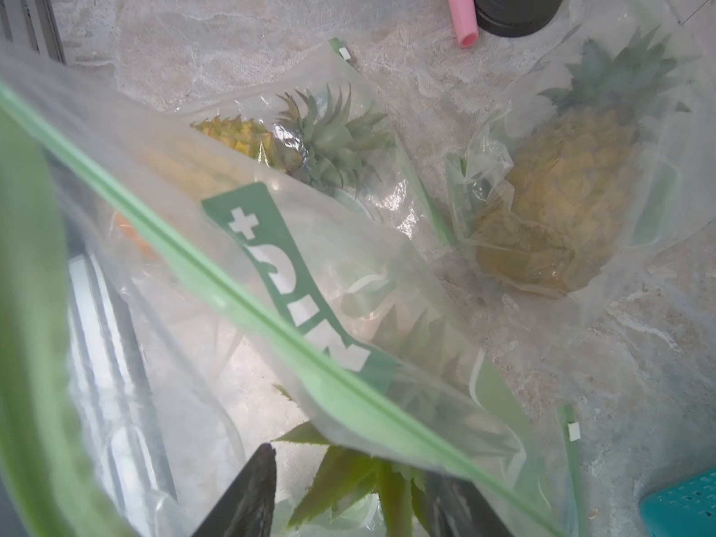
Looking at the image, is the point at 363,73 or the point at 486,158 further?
the point at 363,73

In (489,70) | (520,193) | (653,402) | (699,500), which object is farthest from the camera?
(489,70)

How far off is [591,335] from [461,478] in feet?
1.10

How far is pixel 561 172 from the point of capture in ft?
0.81

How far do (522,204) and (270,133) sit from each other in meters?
0.22

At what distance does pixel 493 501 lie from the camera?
4.26 inches

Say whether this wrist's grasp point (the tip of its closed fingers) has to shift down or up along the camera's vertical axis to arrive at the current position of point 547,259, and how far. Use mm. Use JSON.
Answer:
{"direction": "up", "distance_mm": 61}

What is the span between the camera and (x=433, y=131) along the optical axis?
36.9 cm

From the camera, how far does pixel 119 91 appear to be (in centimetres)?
38.9

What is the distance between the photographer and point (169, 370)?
1.081 ft

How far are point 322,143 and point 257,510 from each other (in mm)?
277

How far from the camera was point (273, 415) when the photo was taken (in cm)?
31.8

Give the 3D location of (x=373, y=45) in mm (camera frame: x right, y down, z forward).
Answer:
(19, -256, 388)

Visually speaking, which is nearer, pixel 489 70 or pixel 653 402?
pixel 653 402

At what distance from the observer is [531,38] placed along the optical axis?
1.260ft

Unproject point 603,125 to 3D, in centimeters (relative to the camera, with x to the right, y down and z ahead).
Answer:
(20.1, -10.9, 25.9)

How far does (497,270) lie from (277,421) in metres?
0.26

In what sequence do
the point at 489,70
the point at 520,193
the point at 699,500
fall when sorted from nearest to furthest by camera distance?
the point at 520,193
the point at 699,500
the point at 489,70

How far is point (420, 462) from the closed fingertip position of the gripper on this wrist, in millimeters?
21

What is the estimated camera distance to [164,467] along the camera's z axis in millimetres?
310

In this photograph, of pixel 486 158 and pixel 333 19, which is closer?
pixel 486 158

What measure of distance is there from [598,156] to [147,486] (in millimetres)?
514

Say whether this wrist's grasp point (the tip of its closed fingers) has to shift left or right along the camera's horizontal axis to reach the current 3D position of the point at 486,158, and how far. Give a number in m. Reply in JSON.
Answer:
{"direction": "right", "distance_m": 0.106}

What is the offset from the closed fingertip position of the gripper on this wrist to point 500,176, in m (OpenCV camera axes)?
(0.117, -0.123, 0.157)

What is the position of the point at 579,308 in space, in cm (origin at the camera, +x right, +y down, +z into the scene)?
(23.9, 4.1, 33.1)

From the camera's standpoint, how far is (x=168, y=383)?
32.7 centimetres

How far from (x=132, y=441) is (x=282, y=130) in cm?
34.3
